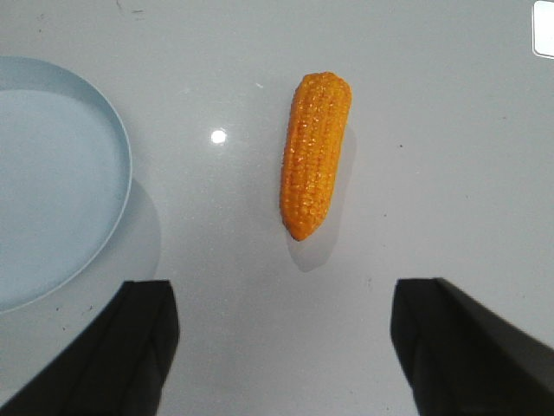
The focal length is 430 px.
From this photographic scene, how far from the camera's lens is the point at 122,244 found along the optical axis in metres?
0.325

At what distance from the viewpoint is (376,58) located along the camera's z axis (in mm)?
397

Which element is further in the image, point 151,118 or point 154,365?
point 151,118

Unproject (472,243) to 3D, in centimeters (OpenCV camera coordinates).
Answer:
(15.0, 3.5, 32.5)

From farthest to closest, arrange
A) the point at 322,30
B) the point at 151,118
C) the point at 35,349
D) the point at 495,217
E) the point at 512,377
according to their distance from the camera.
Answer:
1. the point at 322,30
2. the point at 151,118
3. the point at 495,217
4. the point at 35,349
5. the point at 512,377

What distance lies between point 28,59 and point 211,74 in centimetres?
16.7

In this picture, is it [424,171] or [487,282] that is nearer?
[487,282]

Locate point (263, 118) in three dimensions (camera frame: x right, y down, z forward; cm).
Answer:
(-0.9, -6.9, 37.1)

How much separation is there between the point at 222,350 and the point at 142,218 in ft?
0.386

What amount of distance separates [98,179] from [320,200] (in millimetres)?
181

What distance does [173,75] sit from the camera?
1.278ft

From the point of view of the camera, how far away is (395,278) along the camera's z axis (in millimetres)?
315

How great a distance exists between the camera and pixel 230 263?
0.320 metres

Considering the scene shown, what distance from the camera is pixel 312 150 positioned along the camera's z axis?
312 millimetres

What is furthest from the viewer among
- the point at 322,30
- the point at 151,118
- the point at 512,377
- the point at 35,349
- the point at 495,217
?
the point at 322,30

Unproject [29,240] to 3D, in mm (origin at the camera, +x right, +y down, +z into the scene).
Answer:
(-185, 32, 326)

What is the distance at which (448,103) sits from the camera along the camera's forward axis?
37.6 cm

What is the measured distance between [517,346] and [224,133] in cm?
31.2

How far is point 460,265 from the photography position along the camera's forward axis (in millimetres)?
319

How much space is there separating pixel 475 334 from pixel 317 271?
235 mm

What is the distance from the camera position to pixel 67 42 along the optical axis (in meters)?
0.405

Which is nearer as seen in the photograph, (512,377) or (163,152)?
(512,377)

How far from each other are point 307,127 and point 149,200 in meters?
0.138
